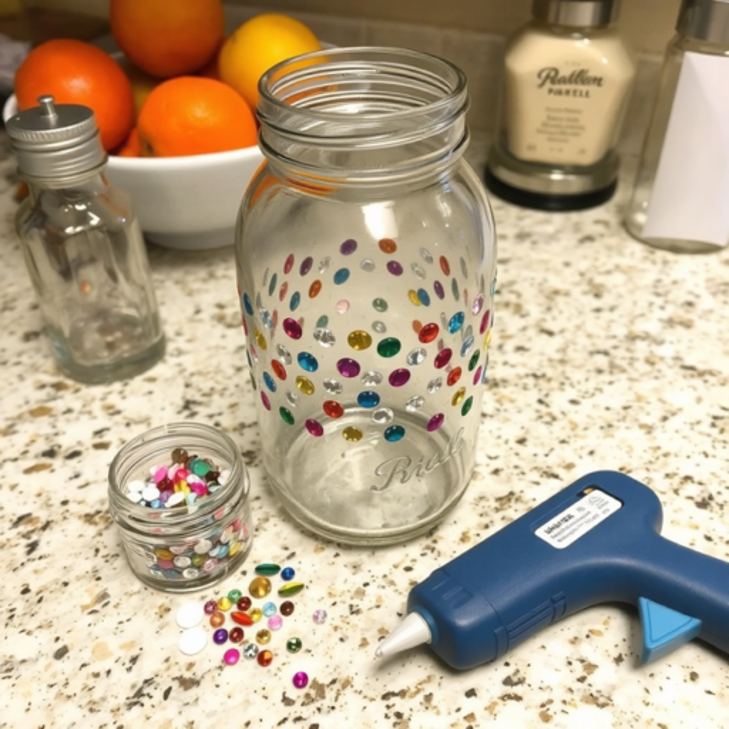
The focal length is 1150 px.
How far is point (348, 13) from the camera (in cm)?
77.8
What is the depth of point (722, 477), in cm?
51.4
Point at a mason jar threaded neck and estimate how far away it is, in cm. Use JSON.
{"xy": [363, 114], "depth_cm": 44.5}
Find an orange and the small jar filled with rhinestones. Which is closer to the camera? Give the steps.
Orange: at (79, 84), depth ~ 60.6 cm
Small jar filled with rhinestones: at (181, 506), depth ~ 47.3 cm
Compare the depths: 47.3 < 60.6
Closer: small jar filled with rhinestones
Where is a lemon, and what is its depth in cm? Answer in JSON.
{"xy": [262, 50], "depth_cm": 62.8}
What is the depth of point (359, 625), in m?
0.460
